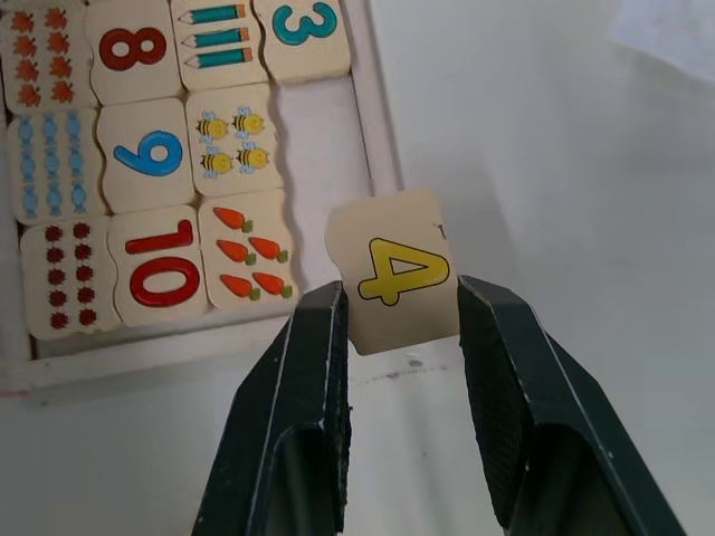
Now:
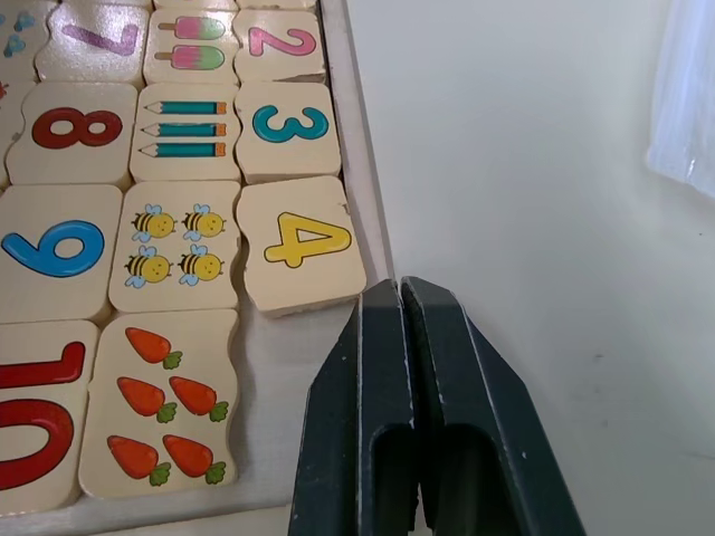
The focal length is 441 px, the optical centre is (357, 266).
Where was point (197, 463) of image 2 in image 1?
[275, 287]
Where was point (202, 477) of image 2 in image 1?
[280, 294]
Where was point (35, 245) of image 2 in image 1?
[135, 153]
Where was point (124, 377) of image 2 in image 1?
[220, 240]
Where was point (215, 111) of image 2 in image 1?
[236, 14]
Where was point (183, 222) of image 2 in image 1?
[233, 124]
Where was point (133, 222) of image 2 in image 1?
[197, 128]
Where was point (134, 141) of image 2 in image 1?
[179, 55]
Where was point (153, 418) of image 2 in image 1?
[243, 263]
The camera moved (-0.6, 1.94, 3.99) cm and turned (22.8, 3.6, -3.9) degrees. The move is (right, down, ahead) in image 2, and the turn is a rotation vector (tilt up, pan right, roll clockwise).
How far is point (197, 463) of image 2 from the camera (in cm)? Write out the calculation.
Same point in image 1: (275, 287)
Lens distortion: small
Without the rotation = (275, 287) rotated by (-22.8, -3.6, 3.9) degrees = (227, 471)
Disparity in x = 227 − 197 = 30 px
Pixels from centre = 227 − 357 = -130 px
Depth = (focal length × move right − pixels from centre × move ahead) / disparity = (441 × (-0.6) − (-130) × 3.99) / 30 = (-264.6 − (-518.7)) / 30 = 254.1 / 30 = 8.5 cm
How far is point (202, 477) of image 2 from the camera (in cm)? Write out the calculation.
Same point in image 1: (280, 294)
Lens distortion: small
Without the rotation = (280, 294) rotated by (-22.8, -3.6, 3.9) degrees = (232, 480)
Disparity in x = 232 − 202 = 30 px
Pixels from centre = 232 − 357 = -125 px
Depth = (focal length × move right − pixels from centre × move ahead) / disparity = (441 × (-0.6) − (-125) × 3.99) / 30 = (-264.6 − (-498.75)) / 30 = 234.15 / 30 = 7.8 cm
